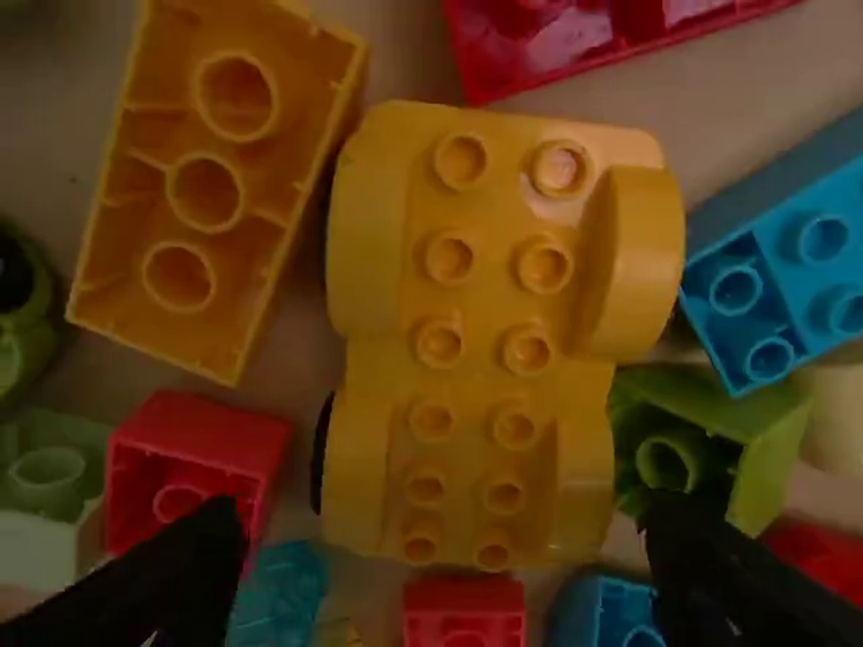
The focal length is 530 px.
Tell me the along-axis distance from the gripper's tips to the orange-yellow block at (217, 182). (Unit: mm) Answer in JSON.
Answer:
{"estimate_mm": 23}
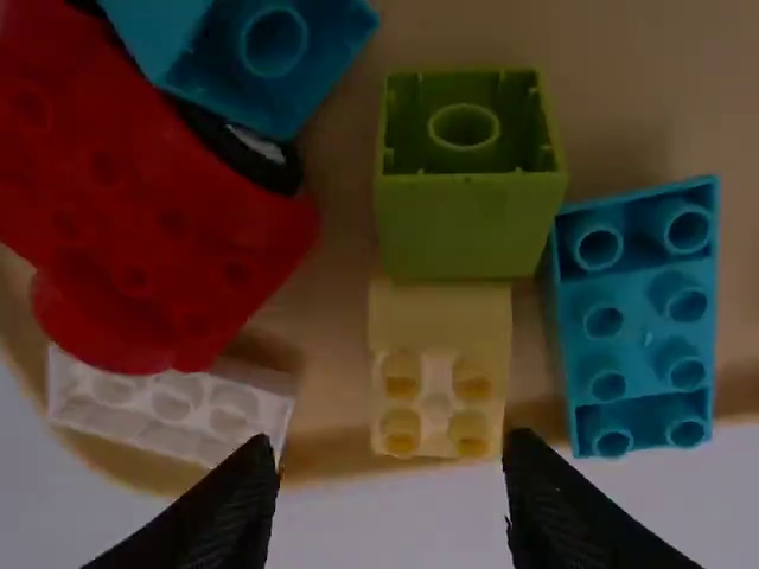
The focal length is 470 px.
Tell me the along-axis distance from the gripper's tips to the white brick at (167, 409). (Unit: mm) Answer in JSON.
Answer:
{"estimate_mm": 25}
